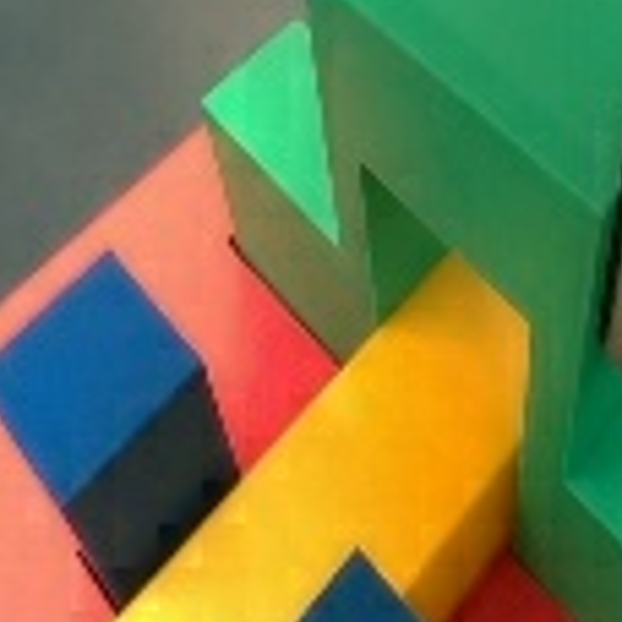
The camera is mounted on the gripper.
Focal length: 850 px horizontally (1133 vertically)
farther from camera (point <264, 100> vs point <57, 68>):
Point <57, 68>.
distance from camera to point <335, 106>:
16.1 cm.
estimated depth of point <471, 297>:
18.5 cm.
point <100, 471> distance from viewpoint:
14.9 cm.
